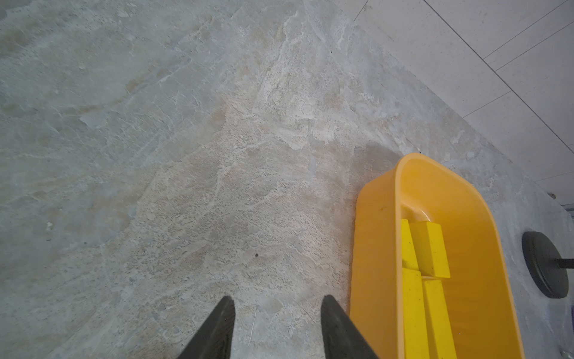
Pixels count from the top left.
Relative to the camera, the spot at (93, 64) sits at a depth of 16.5cm.
Relative to the camera, the spot at (129, 74) sits at a depth of 17.5cm.
Relative to the camera, the spot at (62, 223) sits at a depth of 13.1cm.
Relative to the camera, the spot at (259, 73) sits at a depth of 23.5cm.
Relative to the camera, the spot at (497, 294) sits at a depth of 20.6cm.
Relative to the camera, the spot at (238, 211) sits at a depth of 18.0cm.
